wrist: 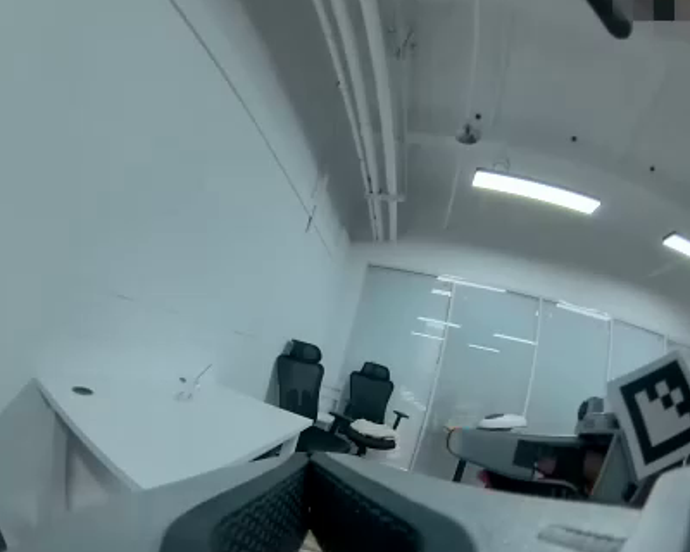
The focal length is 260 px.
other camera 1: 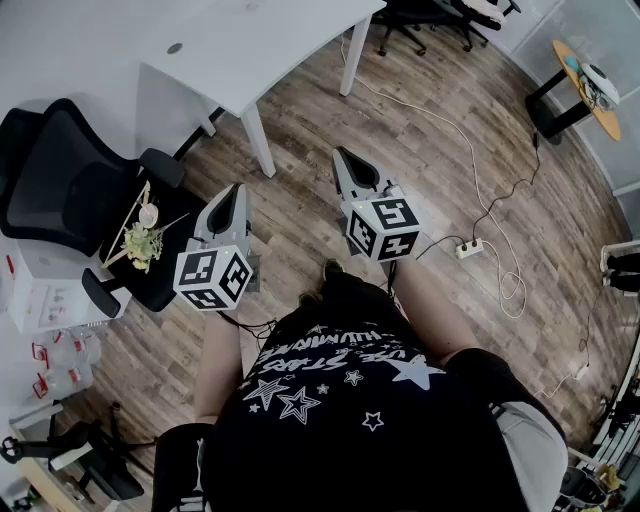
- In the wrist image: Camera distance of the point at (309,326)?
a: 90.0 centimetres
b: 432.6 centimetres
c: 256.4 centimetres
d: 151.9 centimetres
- c
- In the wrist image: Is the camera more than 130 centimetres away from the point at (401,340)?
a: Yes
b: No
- a
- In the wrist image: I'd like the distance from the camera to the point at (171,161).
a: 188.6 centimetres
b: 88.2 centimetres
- b
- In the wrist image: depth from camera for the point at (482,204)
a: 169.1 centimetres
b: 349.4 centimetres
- b
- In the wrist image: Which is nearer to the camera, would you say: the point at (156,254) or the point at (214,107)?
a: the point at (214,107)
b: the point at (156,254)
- b
